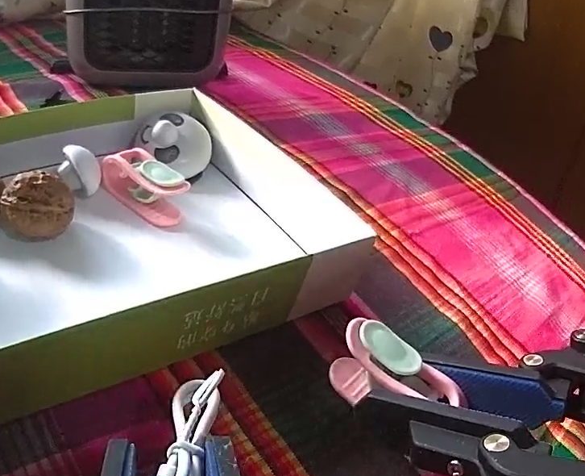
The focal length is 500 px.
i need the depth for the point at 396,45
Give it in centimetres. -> 90.0
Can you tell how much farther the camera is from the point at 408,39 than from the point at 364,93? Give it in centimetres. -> 42.7
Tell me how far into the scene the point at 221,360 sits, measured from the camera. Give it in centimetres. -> 17.4
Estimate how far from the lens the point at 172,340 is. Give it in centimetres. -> 15.3
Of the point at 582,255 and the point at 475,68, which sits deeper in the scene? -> point at 475,68
